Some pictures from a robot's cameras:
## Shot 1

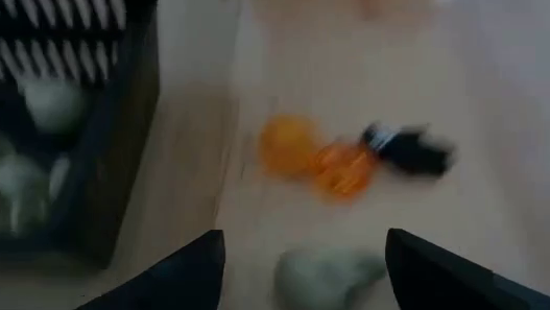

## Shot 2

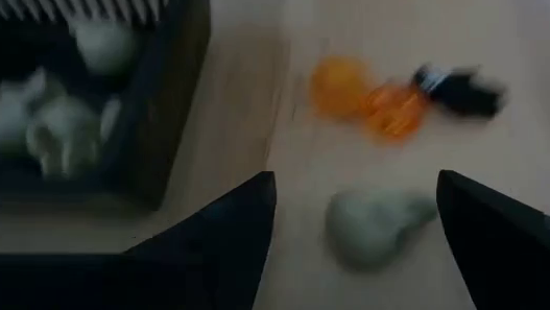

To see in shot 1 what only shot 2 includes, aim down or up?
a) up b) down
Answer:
b)
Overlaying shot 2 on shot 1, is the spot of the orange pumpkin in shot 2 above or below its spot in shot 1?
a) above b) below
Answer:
a)
